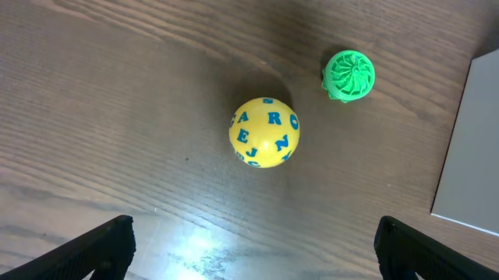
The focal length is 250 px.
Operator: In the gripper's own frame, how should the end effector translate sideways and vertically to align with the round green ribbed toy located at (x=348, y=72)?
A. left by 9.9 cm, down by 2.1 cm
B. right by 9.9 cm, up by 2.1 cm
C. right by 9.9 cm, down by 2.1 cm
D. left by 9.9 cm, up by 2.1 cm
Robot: B
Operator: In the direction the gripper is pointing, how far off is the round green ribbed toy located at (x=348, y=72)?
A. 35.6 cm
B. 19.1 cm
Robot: B
